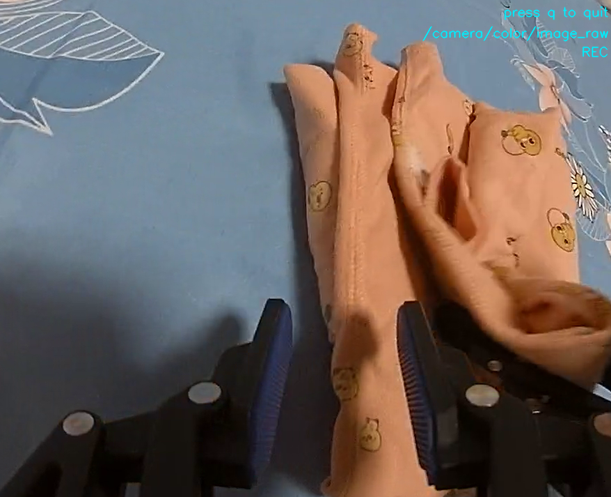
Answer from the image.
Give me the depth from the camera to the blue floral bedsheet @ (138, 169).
15.8 cm
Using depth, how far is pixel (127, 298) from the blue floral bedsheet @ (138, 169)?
5.1 cm
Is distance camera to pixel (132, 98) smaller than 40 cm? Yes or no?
yes
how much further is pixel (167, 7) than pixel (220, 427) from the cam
11.4 cm
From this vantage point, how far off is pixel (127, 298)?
14.2 cm
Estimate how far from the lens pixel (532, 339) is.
14.3 cm
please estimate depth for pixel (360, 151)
17.0 cm
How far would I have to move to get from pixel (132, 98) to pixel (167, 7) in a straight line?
6.5 cm
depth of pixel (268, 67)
20.9 cm
